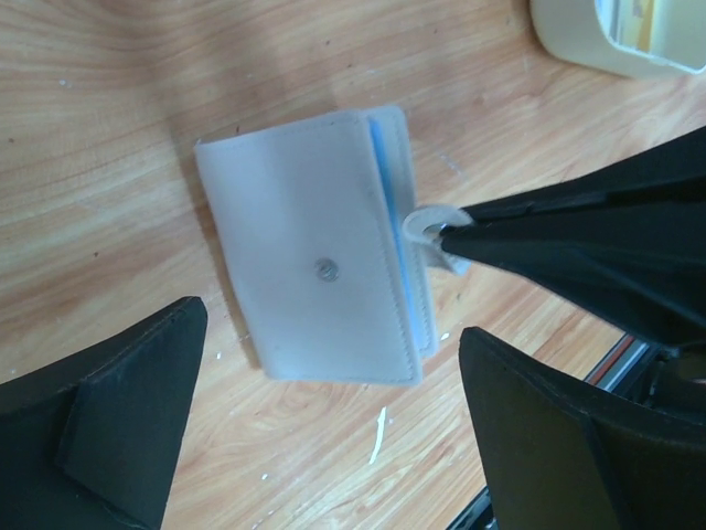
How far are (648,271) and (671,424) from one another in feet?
0.239

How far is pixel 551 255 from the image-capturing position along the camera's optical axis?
14.1cm

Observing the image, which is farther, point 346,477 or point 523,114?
point 523,114

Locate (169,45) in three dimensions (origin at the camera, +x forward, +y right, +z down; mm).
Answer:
(173, -68, -81)

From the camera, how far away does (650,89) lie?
0.413 m

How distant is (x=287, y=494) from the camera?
0.240 meters

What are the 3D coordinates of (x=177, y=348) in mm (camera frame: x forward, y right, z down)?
(145, -55, 26)

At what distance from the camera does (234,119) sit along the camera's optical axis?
192mm

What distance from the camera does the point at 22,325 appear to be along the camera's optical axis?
157 millimetres

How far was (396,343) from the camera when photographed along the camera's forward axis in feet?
0.578

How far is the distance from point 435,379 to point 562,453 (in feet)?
0.694

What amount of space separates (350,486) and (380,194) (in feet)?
0.606

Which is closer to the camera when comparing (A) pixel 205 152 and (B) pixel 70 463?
(B) pixel 70 463

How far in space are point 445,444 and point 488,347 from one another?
21.2 cm

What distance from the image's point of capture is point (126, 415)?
0.352ft

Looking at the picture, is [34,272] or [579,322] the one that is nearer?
[34,272]

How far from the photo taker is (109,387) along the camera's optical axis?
9.9 cm

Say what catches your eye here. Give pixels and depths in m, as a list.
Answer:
- credit cards (392, 201): 0.161 m
